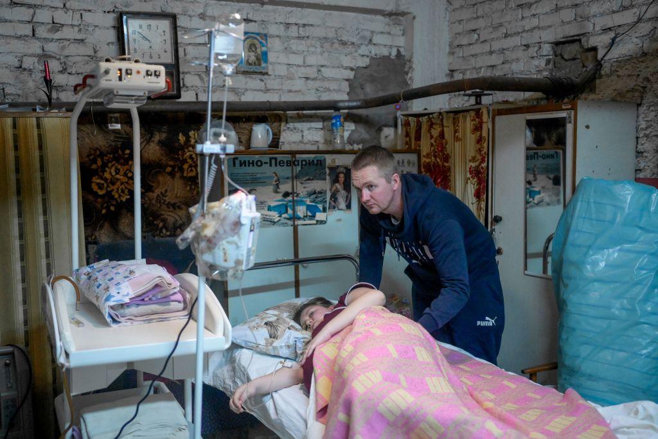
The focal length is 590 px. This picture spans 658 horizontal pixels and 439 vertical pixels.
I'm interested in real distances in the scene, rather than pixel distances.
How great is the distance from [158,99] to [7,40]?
818 mm

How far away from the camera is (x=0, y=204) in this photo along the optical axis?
2.45 meters

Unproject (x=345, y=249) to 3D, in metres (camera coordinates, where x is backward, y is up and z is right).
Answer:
(-3.69, -0.19, 0.10)

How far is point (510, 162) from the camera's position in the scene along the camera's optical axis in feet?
10.4

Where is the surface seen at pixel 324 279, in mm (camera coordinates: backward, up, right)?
(-3662, -378, -26)

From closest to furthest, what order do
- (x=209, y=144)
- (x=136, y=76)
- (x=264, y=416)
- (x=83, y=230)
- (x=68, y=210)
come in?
1. (x=209, y=144)
2. (x=136, y=76)
3. (x=264, y=416)
4. (x=68, y=210)
5. (x=83, y=230)

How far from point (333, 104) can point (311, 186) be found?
0.57 meters

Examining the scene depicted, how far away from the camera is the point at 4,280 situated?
8.13ft

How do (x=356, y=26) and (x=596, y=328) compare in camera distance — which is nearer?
(x=596, y=328)

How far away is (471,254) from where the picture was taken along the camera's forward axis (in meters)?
2.43

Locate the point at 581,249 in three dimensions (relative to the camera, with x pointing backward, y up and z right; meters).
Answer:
(-2.49, -0.13, 1.07)

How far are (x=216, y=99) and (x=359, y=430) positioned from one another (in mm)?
2465

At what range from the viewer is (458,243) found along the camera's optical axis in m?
2.17

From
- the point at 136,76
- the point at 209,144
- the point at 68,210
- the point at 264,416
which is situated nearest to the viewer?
the point at 209,144

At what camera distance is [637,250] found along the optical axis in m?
2.40

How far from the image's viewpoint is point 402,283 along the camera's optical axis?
12.8 ft

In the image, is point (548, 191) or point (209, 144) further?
point (548, 191)

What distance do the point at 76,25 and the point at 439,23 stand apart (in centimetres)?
239

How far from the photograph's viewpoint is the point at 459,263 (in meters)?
2.14

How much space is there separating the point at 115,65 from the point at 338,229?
2.30 m

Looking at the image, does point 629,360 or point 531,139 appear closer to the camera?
point 629,360

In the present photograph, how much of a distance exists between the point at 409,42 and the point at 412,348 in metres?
2.84

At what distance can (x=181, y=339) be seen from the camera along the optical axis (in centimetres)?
153
